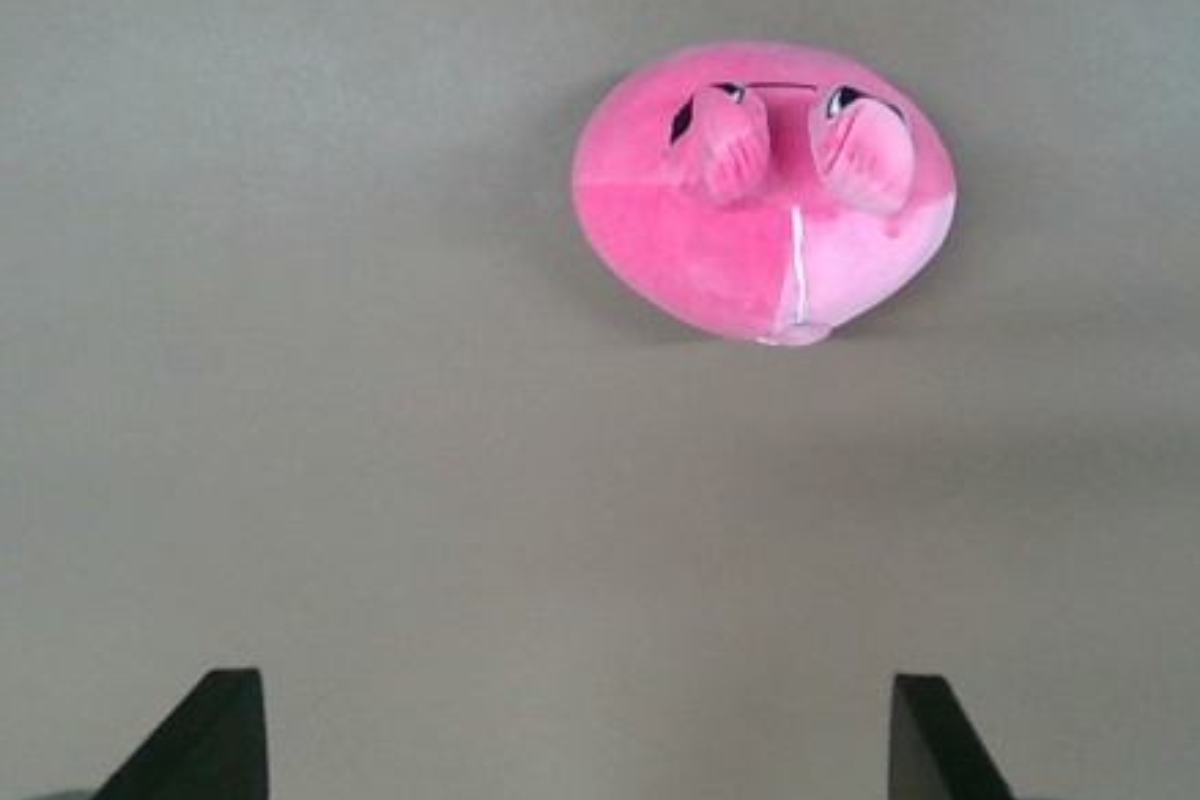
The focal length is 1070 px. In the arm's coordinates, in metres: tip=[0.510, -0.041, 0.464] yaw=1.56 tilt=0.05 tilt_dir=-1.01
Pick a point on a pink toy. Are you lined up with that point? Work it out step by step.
Pink toy: at (765, 187)
Spot straight below the gripper: (661, 349)
Offset right in the image ≈ 0.052 m
Offset up in the image ≈ 0.091 m
Image right, in the arm's axes = (cos(yaw), sin(yaw)) = (cos(1.56), sin(1.56)) = (0.011, 1.000)
Image up, in the arm's axes = (-sin(yaw), cos(yaw)) = (-1.000, 0.011)
Move = offset right × image right + offset up × image up = 0.052 × (0.011, 1.000) + 0.091 × (-1.000, 0.011) = (-0.090, 0.053) m
New position = tip + move = (0.510, -0.041) + (-0.090, 0.053) = (0.420, 0.012) m
Distance to move = √((-0.090)² + 0.053²) = 0.104 m
Lined up (within 0.02 m)? 0.104 ≥ 0.02, so no
